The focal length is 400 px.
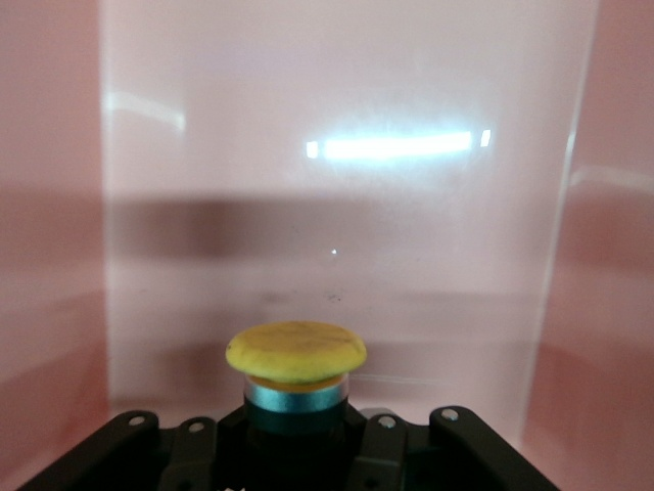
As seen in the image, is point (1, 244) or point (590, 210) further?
point (590, 210)

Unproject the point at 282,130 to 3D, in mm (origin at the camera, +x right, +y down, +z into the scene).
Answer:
(-22, -54, 182)

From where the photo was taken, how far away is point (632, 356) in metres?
0.140

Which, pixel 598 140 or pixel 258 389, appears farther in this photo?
pixel 598 140

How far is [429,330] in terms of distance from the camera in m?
0.199

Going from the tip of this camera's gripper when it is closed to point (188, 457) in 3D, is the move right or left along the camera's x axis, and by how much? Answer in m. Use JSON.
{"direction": "left", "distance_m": 0.025}

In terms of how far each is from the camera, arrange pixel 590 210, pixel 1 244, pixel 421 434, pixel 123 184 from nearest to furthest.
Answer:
pixel 421 434
pixel 1 244
pixel 590 210
pixel 123 184

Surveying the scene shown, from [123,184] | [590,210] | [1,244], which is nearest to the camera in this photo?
[1,244]

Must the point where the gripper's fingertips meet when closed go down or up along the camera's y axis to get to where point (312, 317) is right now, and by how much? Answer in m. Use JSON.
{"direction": "up", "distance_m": 0.024}

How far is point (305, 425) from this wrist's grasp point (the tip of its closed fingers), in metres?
0.059

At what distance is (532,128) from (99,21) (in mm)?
201

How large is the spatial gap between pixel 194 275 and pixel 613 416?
187mm

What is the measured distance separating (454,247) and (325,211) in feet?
0.211

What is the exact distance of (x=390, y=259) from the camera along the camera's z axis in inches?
7.57

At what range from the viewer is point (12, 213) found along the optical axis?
0.477ft

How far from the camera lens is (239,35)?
175 mm

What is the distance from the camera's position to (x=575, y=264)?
169 millimetres

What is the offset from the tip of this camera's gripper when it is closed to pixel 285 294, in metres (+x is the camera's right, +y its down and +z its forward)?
(-0.011, -0.036, 0.033)

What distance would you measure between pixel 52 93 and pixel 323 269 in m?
0.135

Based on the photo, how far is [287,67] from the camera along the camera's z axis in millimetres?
177

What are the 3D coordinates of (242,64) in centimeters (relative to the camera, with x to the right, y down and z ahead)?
(-3.9, -8.2, 17.7)

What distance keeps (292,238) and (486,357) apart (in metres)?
0.115

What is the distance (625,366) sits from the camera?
142 millimetres

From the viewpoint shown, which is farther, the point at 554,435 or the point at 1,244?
the point at 554,435

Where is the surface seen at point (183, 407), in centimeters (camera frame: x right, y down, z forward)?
(-7.8, 8.5, 20.9)

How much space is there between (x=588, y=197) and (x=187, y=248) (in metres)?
0.182

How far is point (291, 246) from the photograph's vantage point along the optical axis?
192 mm
